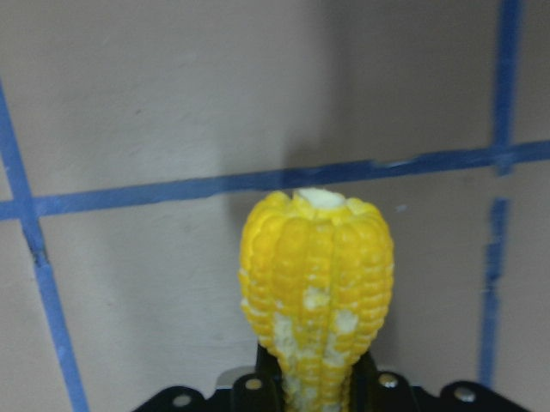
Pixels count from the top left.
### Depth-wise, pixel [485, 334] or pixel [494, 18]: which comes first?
pixel [494, 18]

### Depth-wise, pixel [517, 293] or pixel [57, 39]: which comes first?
pixel [57, 39]

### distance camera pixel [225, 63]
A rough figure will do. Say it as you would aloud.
eighteen centimetres

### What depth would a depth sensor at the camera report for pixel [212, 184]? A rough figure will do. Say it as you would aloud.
twenty centimetres

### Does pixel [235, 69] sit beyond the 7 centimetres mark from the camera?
yes

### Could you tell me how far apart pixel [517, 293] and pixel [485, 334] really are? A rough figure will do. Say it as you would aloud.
three centimetres

